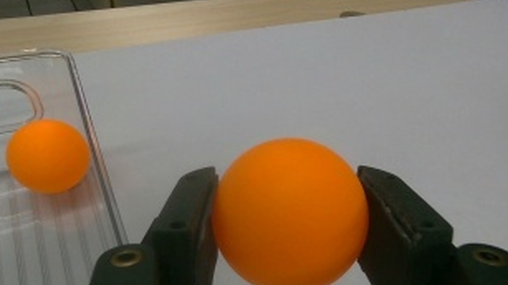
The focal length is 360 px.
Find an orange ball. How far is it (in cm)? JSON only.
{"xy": [288, 204], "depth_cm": 6.7}
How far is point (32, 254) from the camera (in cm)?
18.4
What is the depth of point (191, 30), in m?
0.369
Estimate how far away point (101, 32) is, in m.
0.343
